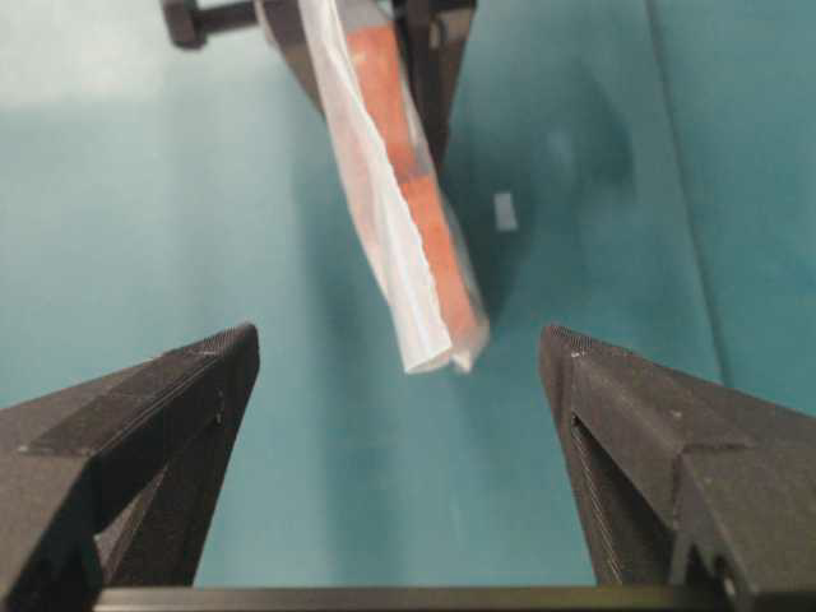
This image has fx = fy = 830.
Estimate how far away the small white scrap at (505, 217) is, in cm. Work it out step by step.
Real size ≈ 2.0 cm
Edge pixels: (502, 191), (507, 232)
Size in pixels = sqrt((507 - 502)^2 + (232 - 191)^2) = 41 px
Distance = focal length * real size / size in pixels = 830 * 2.0 / 41 = 40.5 cm
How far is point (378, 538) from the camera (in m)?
0.374
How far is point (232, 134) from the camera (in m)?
0.411
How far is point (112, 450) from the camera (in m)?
0.097
